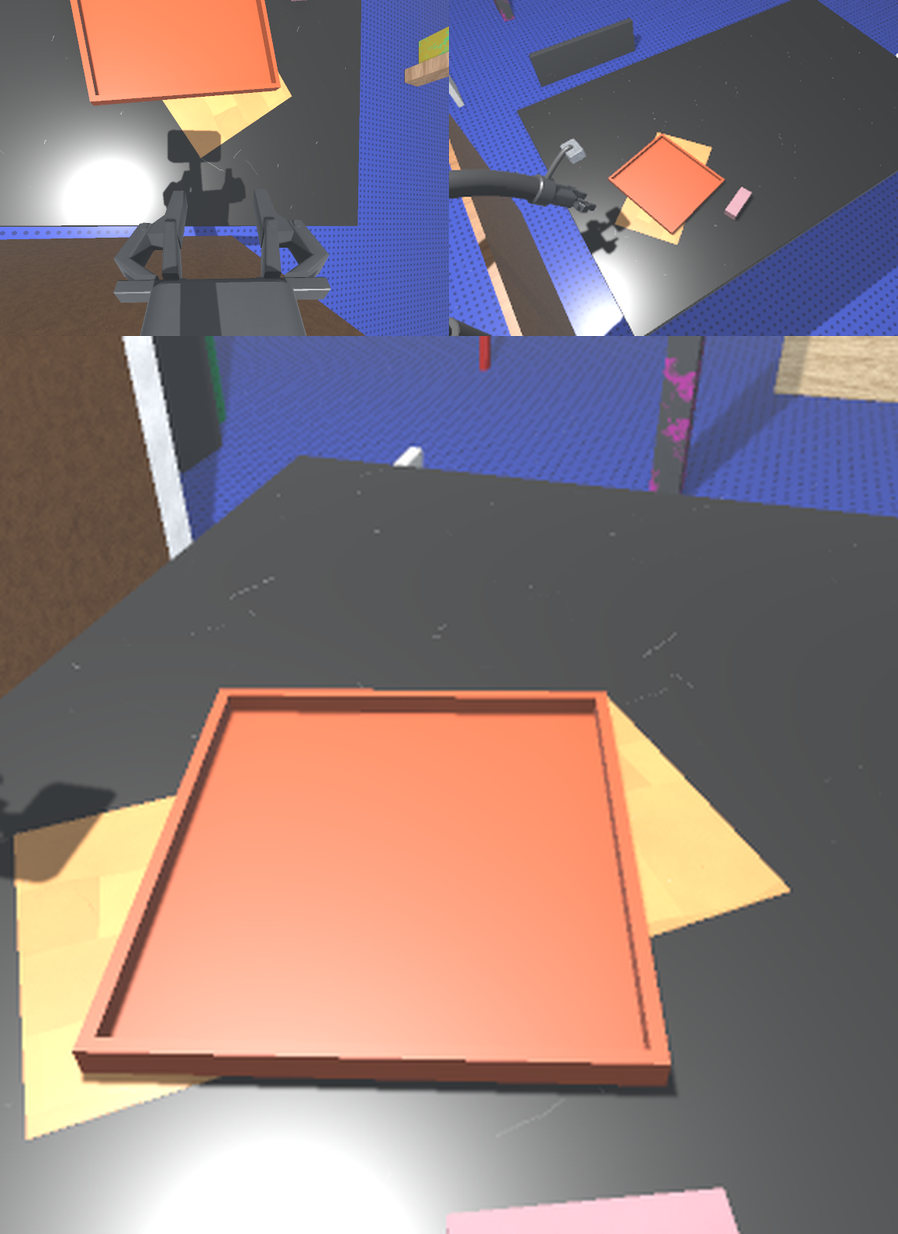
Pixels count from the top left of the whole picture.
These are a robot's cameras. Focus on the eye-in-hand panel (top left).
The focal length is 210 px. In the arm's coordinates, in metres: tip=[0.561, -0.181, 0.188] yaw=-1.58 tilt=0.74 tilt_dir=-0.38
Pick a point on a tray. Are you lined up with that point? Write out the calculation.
Tray: at (172, 37)
Spot straight below the gripper: (185, 186)
Offset right in the image ≈ -0.017 m
Offset up in the image ≈ 0.219 m
Image right, in the arm's axes = (cos(yaw), sin(yaw)) = (cos(-1.58), sin(-1.58)) = (-0.009, -1.000)
Image up, in the arm's axes = (-sin(yaw), cos(yaw)) = (1.000, -0.009)
Move = offset right × image right + offset up × image up = -0.017 × (-0.009, -1.000) + 0.219 × (1.000, -0.009) = (0.219, 0.015) m
New position = tip + move = (0.561, -0.181) + (0.219, 0.015) = (0.780, -0.166) m
Distance to move = √(0.219² + 0.015²) = 0.220 m
Lined up (within 0.02 m)? 0.220 ≥ 0.02, so no
